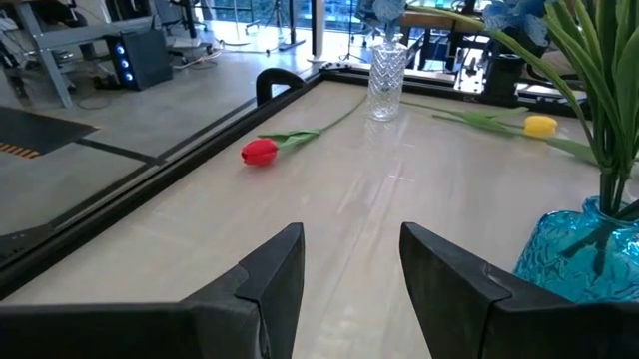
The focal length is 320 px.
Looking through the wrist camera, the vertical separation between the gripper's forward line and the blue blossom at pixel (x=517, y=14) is 8.2 cm up.
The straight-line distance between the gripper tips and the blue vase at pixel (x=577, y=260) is 17.7 cm.
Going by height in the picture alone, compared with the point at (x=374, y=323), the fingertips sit higher.
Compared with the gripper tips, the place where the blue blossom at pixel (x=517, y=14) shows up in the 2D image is higher.
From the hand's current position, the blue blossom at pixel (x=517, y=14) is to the right.
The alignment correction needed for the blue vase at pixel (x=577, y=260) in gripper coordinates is 14.9 cm right and 5.9 cm down.
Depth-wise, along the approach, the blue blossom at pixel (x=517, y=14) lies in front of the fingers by 9.9 cm.
